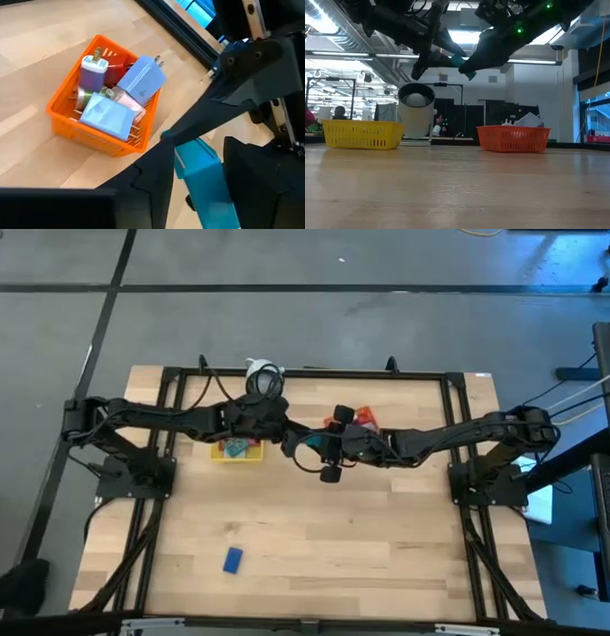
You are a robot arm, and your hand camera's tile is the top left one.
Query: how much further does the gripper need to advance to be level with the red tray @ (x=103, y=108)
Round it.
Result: 14 centimetres
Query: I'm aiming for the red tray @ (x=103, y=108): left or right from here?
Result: Left
